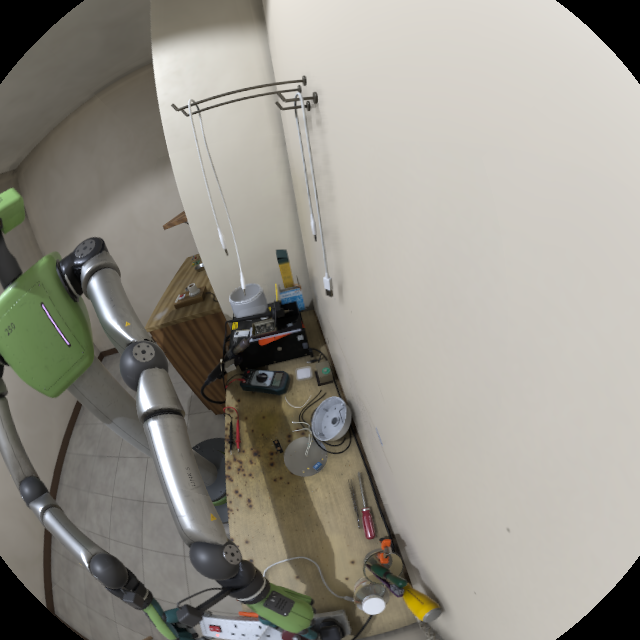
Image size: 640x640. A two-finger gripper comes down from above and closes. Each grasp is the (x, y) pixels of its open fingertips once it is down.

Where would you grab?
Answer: [[355, 514], [376, 510]]

